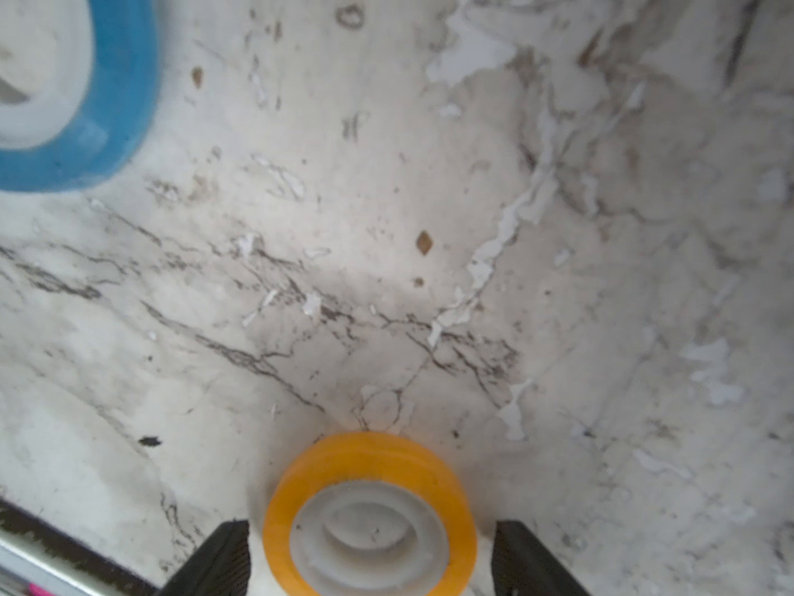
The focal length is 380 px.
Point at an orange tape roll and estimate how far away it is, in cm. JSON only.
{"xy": [370, 533], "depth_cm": 10.2}
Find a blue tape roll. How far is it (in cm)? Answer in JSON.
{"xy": [102, 134], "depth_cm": 6.9}
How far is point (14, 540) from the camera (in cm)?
11.0
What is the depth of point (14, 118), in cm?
7.0
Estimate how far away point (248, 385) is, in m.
0.09
